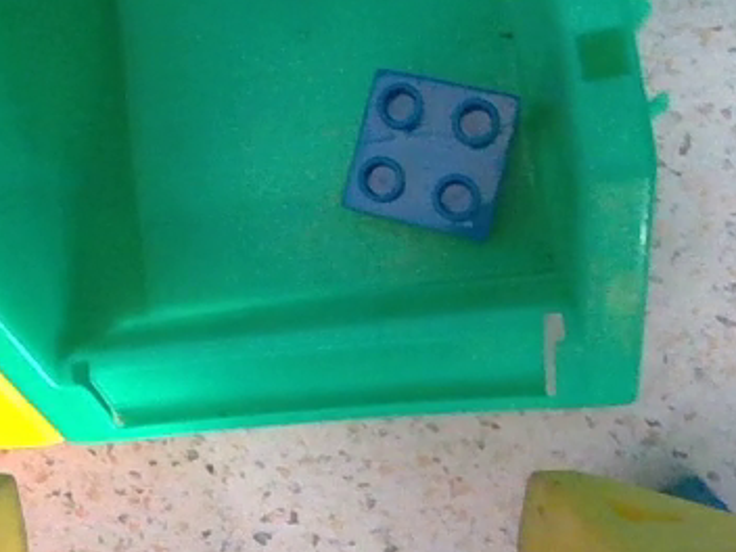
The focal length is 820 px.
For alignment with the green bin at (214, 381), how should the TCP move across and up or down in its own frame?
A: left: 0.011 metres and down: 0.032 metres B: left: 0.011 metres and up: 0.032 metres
A
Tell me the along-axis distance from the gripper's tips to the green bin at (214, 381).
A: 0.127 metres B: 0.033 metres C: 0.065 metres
C
